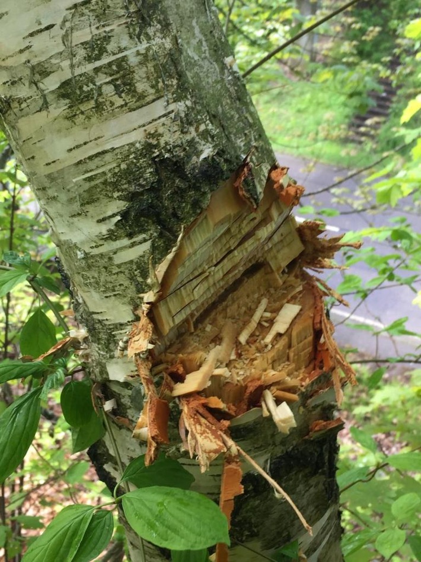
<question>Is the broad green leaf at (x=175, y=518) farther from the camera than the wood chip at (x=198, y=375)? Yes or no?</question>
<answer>No.</answer>
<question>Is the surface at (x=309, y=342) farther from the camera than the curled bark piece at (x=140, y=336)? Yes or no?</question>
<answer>Yes.</answer>
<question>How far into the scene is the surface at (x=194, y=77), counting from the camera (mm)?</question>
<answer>Somewhere near 473 millimetres.</answer>
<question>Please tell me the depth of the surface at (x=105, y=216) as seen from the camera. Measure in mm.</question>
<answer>Close to 483 millimetres.</answer>
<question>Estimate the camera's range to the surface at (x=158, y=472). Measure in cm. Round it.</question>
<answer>Approximately 51 centimetres.</answer>
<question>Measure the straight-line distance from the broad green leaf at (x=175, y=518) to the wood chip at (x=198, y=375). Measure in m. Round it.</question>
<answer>Looks like 0.12 metres.</answer>
